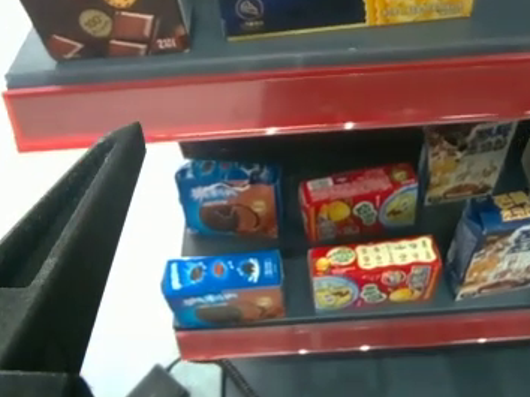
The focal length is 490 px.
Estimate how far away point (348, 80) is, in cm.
28.3
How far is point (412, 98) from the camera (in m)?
0.289
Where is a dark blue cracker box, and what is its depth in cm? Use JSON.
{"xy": [220, 288], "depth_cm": 51.9}
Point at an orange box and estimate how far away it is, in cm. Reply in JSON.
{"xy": [366, 273], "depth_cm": 53.1}
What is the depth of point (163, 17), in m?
0.274
